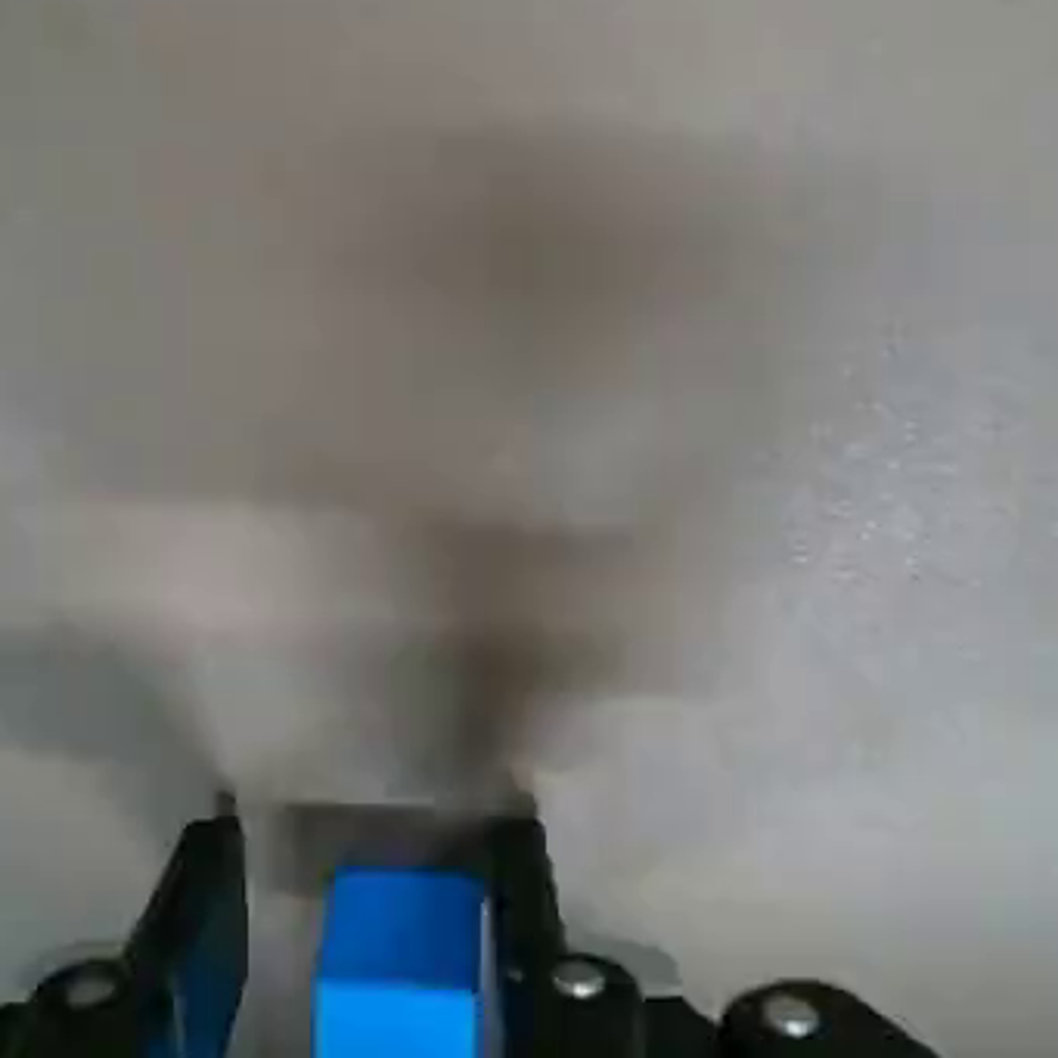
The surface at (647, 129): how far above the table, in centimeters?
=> ~0 centimeters.
